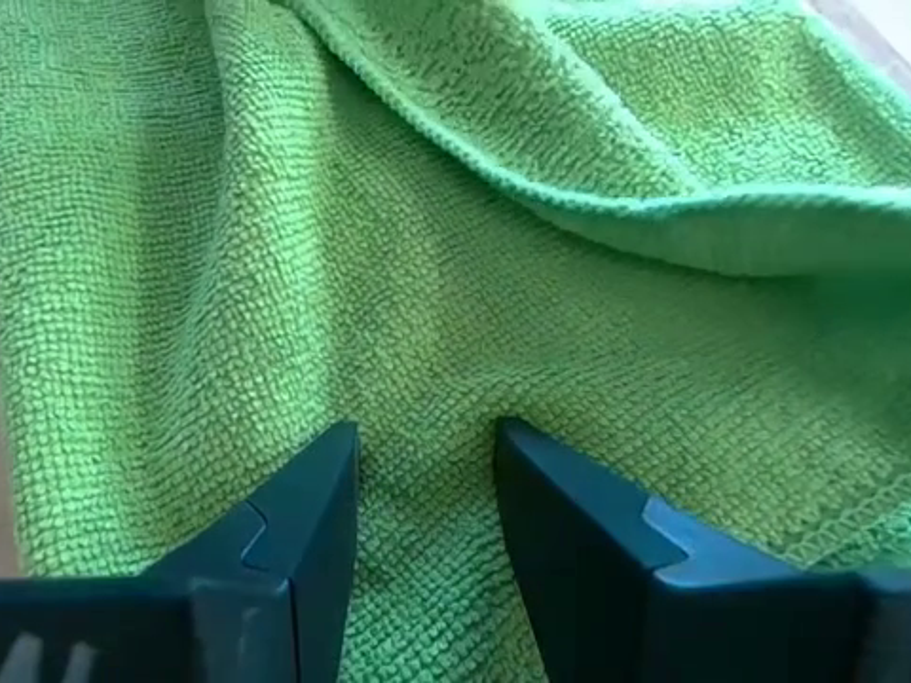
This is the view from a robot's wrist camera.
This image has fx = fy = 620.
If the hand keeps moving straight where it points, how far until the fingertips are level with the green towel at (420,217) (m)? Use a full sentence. To be level with the green towel, the gripper must still advance 0.025 meters.
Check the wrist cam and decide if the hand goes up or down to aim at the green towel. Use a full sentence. In the wrist camera frame, the gripper points at the green towel by going up.
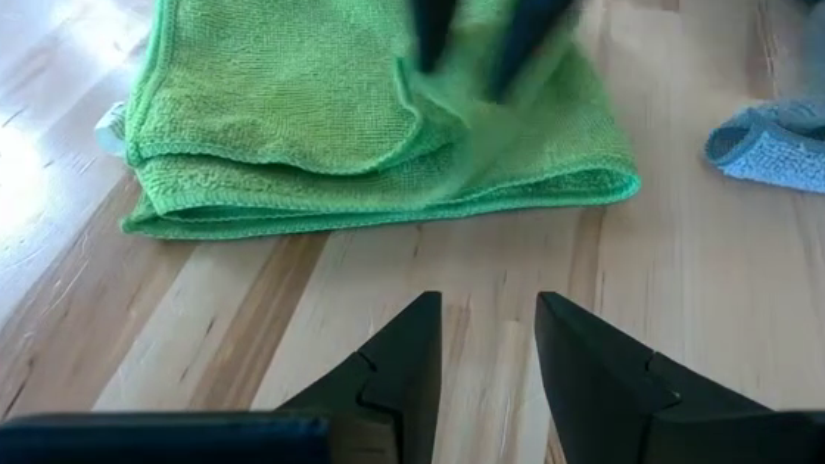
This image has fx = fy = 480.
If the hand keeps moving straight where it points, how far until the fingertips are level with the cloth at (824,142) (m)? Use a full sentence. To be level with the cloth at (824,142), the gripper must still advance 0.095 meters.
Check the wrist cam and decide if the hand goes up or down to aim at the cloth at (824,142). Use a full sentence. In the wrist camera frame, the gripper points at the cloth at (824,142) by going up.
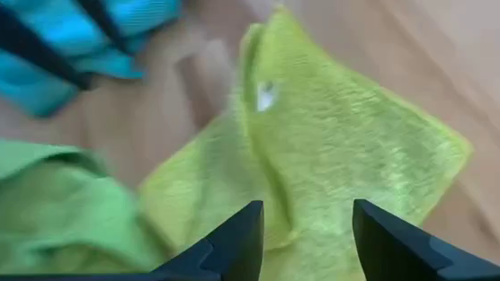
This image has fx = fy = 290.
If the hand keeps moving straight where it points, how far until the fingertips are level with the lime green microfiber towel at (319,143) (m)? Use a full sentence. To be level with the lime green microfiber towel at (319,143), the gripper must still advance 0.071 meters.
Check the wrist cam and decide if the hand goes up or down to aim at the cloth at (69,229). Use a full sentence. In the wrist camera frame, the gripper points at the cloth at (69,229) by going down.
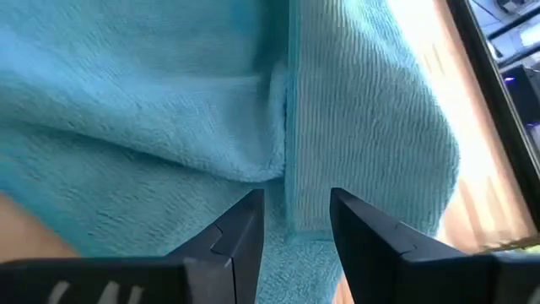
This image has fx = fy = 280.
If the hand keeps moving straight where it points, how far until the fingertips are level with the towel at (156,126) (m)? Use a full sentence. To be level with the towel at (156,126), the gripper must still advance 0.012 meters.
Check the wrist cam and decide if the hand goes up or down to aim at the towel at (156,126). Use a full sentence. In the wrist camera frame, the gripper points at the towel at (156,126) by going up.
